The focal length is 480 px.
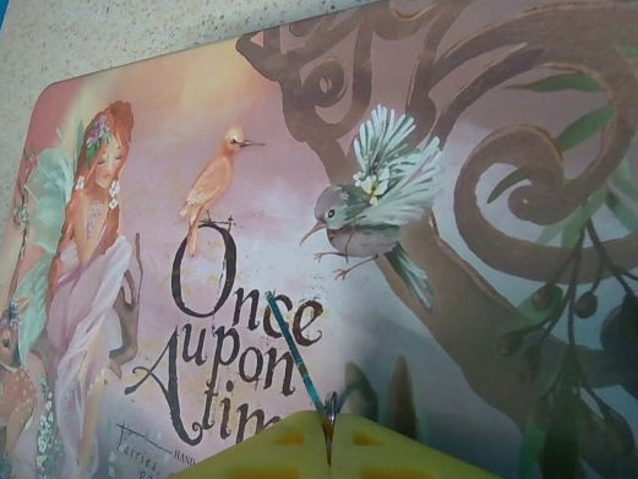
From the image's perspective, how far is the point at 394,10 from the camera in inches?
4.37

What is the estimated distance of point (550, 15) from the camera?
0.090 m

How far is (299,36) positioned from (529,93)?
0.064 metres

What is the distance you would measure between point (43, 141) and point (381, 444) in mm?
197

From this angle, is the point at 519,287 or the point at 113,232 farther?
the point at 113,232

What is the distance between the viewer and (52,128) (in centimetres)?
20.3

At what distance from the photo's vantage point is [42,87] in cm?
42.7

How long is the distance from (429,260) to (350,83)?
4.7 centimetres

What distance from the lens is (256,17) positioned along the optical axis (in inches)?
10.76

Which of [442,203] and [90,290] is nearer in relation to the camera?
[442,203]

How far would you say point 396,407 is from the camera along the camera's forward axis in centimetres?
9.3

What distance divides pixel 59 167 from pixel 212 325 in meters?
0.112

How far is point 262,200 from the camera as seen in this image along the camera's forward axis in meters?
0.125

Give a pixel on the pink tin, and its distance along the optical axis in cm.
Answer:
[236, 135], 13.5 cm

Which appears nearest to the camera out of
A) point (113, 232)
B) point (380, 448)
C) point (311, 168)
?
point (380, 448)

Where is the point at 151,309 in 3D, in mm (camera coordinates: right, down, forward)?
(-50, 21, 143)

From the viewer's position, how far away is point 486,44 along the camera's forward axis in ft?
0.316

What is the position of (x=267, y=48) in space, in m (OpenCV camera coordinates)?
(-0.014, -0.052, 0.134)
